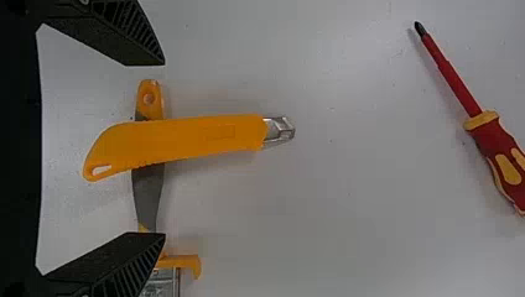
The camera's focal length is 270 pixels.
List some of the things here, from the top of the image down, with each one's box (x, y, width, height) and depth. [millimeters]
red screwdriver: [415, 22, 110, 193]; 221 mm
orange metal tool: [131, 79, 71, 201]; 200 mm
orange utility knife: [83, 90, 212, 92]; 177 mm

